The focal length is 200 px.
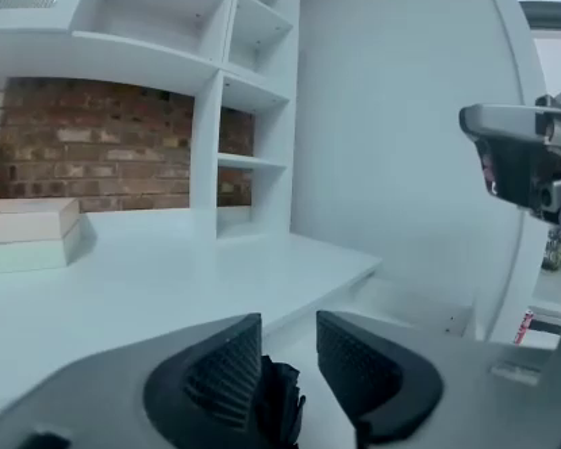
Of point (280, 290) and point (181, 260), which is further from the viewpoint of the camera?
point (181, 260)

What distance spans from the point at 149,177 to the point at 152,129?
0.596 feet

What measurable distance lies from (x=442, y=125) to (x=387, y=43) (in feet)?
1.501

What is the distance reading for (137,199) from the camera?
654 millimetres

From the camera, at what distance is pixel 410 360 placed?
0.055 metres

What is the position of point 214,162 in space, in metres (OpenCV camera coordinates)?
(-0.182, -0.169, 0.532)

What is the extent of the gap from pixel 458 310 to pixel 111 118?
112.7cm

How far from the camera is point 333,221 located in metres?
0.973

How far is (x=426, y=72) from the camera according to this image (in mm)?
575

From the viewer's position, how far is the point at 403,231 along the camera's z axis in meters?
0.735

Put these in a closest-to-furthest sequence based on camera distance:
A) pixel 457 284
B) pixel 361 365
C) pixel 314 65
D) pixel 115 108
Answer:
1. pixel 361 365
2. pixel 115 108
3. pixel 457 284
4. pixel 314 65

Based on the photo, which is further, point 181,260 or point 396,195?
point 396,195

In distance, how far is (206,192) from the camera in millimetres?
576

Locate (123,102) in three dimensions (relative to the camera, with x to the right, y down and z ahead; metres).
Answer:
(-0.550, -0.424, 0.542)

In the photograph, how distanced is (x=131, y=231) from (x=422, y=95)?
1.166 m

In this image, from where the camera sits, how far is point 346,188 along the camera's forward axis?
90.4cm

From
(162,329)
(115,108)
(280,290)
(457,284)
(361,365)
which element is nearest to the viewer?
(361,365)

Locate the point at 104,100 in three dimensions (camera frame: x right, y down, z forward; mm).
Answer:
(-600, -416, 498)

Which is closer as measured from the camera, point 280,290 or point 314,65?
point 280,290

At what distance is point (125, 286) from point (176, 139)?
0.610 m

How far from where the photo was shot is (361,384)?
0.072 meters

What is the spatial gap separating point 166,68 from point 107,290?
581 mm

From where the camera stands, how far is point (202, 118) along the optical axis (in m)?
0.587
